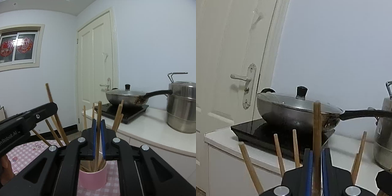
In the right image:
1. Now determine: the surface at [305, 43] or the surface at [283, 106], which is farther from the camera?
The surface at [305, 43].
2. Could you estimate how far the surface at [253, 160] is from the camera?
494 millimetres.
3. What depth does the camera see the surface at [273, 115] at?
607 millimetres.
